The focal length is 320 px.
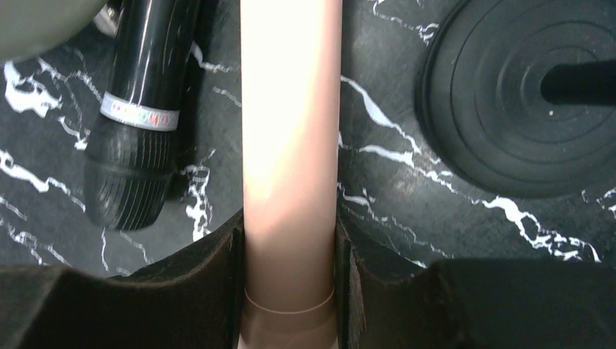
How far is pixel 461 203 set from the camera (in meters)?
0.177

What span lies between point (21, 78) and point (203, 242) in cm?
19.5

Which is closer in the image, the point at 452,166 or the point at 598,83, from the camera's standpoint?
the point at 598,83

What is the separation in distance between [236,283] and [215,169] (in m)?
0.090

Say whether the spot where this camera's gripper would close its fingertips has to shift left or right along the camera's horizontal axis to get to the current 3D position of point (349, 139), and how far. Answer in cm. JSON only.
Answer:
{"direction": "right", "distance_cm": 3.1}

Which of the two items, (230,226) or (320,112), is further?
(230,226)

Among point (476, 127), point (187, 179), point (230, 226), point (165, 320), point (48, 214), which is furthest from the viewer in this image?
point (48, 214)

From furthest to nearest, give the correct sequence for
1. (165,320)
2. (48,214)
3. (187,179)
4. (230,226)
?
(48,214) > (187,179) > (230,226) > (165,320)

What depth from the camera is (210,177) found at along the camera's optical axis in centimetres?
19.5

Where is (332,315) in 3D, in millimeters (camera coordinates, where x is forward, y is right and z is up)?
(115, 9, -51)

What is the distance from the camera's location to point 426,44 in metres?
0.160

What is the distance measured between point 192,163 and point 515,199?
0.188 meters

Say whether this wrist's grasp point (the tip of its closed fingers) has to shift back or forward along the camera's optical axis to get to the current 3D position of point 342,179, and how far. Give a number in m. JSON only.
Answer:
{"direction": "forward", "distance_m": 0.034}

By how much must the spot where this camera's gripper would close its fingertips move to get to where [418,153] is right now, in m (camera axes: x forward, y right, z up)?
(0.024, 0.068, 0.031)

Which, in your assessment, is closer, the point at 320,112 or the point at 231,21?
the point at 320,112

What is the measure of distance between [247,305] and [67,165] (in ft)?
0.576

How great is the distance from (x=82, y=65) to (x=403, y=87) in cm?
19.0

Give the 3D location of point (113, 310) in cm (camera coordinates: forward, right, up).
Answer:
(4.8, -3.0, -2.0)

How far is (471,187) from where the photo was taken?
0.570 ft

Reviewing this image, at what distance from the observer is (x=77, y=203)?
0.214 metres

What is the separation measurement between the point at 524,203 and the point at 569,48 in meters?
0.080

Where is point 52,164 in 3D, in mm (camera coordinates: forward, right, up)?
(209, -172, 9)

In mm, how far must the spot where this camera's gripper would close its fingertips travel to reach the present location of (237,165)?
59

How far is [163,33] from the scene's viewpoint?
148 mm

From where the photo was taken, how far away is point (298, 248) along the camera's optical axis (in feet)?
0.335

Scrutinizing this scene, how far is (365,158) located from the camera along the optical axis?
178mm

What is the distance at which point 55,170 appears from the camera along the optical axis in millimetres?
210
